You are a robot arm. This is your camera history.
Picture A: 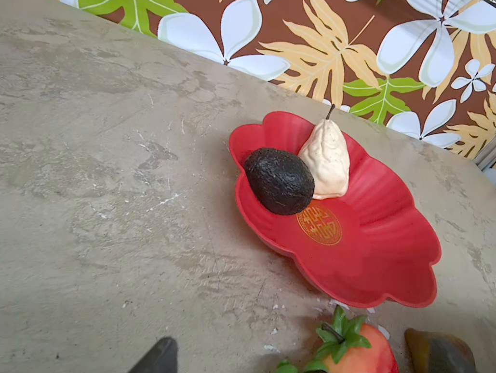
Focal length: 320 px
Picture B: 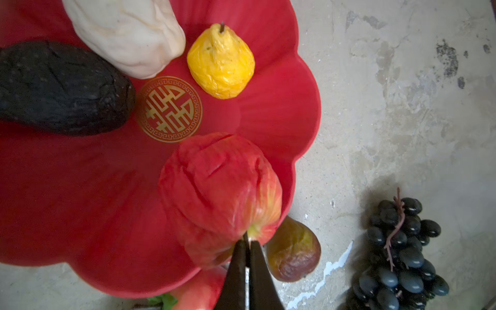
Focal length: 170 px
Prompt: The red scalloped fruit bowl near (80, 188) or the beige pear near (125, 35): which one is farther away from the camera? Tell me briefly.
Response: Probably the red scalloped fruit bowl.

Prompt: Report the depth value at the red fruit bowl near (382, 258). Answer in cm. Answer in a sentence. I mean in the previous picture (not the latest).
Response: It's about 35.7 cm away.

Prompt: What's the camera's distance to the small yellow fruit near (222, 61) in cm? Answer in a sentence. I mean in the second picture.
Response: I'd estimate 13.1 cm.

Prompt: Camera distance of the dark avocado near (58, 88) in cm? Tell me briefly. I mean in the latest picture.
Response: Approximately 10.2 cm.

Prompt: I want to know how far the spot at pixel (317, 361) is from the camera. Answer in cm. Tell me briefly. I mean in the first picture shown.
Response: 21.9 cm, roughly.

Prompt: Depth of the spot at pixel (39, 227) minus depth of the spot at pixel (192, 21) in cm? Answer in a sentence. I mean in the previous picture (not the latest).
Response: Depth difference is -28.8 cm.

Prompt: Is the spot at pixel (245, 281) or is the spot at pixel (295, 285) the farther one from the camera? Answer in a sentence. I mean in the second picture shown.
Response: My answer is the spot at pixel (295, 285).

